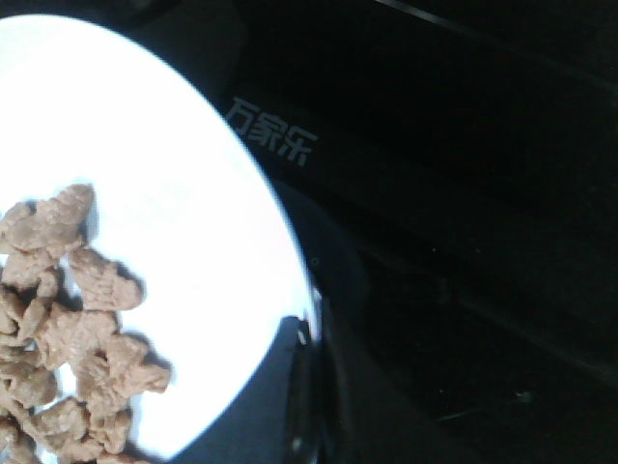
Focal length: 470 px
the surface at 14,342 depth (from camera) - 154 mm
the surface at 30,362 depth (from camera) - 154 mm
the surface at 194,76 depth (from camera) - 218 mm
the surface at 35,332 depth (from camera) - 153 mm
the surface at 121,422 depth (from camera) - 149 mm
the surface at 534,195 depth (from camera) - 184 mm
